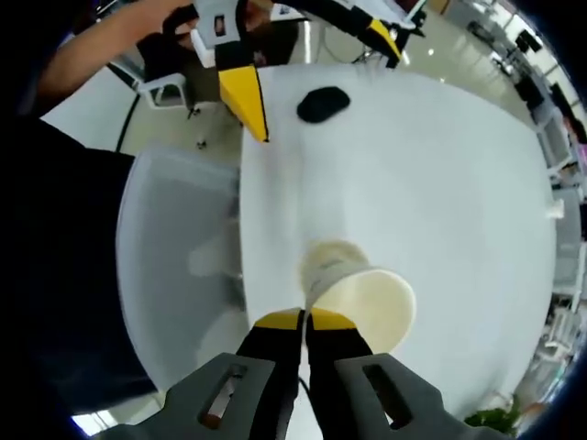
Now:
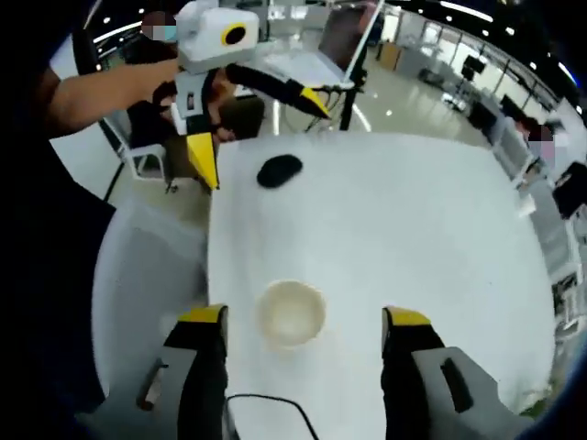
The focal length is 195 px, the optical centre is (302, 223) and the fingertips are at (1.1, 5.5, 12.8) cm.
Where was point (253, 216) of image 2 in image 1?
[292, 154]
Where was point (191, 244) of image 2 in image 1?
[221, 182]
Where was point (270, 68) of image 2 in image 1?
out of view
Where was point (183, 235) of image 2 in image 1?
[213, 175]
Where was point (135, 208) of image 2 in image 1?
[156, 157]
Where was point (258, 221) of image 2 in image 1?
[297, 160]
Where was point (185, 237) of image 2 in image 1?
[215, 177]
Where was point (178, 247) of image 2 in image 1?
[206, 185]
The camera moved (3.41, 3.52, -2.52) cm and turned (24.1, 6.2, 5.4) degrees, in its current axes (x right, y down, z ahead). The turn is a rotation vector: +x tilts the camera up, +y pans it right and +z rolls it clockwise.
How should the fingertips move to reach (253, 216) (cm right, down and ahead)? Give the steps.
Match in image 1: (292, 154)
Lens distortion: too large to triangulate
Depth by eye ≈ 34.7 cm
Right of the camera ≈ -8.9 cm
Down from the camera ≈ -1.2 cm
Offset = (right, down, depth) − fingertips = (-8.9, -1.2, 34.7) − (1.1, 5.5, 12.8) = (-10.0, -6.7, 21.9) cm
Between the fingers? no
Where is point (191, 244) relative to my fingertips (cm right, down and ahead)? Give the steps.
Match in image 1: (221, 182)
Lens distortion: too large to triangulate
Depth by eye ≈ 29.7 cm
Right of the camera ≈ -19.3 cm
Down from the camera ≈ 3.7 cm
Offset = (right, down, depth) − fingertips = (-19.3, 3.7, 29.7) − (1.1, 5.5, 12.8) = (-20.4, -1.8, 16.9) cm
Between the fingers? no
